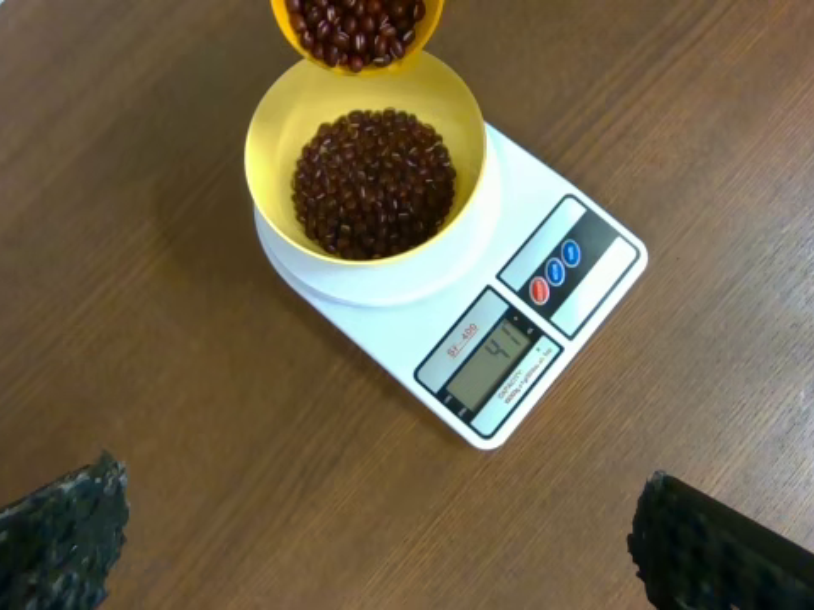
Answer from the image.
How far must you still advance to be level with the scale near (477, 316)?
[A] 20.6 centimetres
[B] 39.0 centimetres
A
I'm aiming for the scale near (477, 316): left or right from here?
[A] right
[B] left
A
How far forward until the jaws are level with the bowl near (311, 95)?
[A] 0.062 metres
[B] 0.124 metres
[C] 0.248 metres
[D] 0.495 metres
C
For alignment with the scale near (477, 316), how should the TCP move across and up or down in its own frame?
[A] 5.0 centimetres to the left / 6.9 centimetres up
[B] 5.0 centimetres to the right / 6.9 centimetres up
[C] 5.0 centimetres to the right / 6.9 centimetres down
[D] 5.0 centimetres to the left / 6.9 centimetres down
C
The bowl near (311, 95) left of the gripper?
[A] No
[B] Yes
B
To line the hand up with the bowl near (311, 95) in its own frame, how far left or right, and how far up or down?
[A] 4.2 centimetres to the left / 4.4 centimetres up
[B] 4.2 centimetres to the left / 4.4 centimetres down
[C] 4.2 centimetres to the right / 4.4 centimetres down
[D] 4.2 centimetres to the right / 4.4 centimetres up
A
